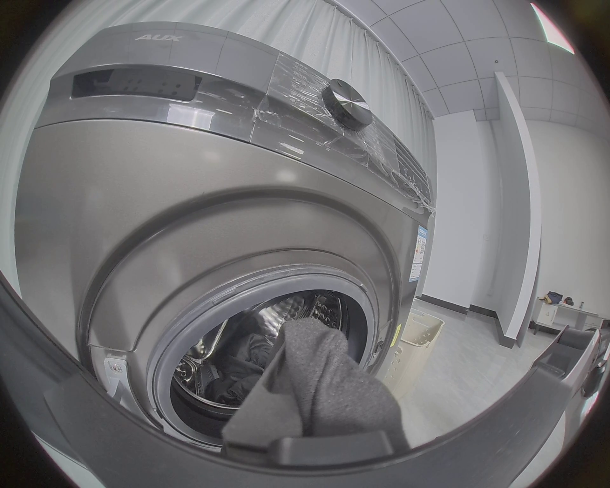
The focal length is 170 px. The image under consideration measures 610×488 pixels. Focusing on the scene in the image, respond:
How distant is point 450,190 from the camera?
5.731 ft

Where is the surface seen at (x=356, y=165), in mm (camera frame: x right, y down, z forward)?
(55, -81, 156)

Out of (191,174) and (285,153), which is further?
(285,153)

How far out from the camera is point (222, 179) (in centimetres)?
9.9

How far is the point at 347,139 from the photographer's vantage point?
139 millimetres

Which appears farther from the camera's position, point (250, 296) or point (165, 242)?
point (250, 296)

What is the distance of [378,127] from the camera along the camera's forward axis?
178 millimetres

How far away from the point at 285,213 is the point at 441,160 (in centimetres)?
288.8

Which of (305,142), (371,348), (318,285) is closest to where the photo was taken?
(305,142)

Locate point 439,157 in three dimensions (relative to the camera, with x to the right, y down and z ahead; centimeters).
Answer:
(200.3, -127.5, 182.8)

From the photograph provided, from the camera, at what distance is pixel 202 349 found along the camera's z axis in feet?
1.180

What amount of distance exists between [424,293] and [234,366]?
8.416 feet

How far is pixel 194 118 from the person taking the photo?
0.079 metres

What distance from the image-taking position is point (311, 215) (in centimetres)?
14.7

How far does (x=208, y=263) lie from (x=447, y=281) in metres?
2.630

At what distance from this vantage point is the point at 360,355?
0.810 ft

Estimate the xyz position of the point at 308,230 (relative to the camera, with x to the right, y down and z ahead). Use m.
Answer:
(0.004, -0.012, 0.149)

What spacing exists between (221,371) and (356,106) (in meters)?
0.580

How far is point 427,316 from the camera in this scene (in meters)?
0.692

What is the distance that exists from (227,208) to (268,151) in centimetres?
5.1

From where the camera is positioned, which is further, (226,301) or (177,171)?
(226,301)

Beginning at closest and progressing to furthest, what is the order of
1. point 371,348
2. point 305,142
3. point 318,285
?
point 305,142 < point 318,285 < point 371,348

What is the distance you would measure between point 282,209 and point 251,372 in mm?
366
